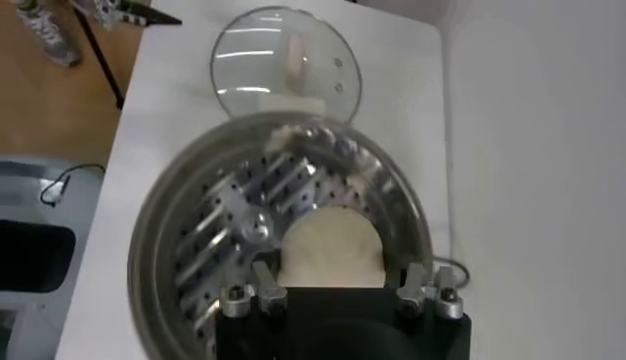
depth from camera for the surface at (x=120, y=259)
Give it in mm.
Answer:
469
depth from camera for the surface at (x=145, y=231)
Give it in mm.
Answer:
293
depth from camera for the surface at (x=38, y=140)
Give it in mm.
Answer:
1167
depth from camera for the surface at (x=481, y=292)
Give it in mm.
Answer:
518
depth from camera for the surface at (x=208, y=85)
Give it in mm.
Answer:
564
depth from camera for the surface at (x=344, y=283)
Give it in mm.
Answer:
224
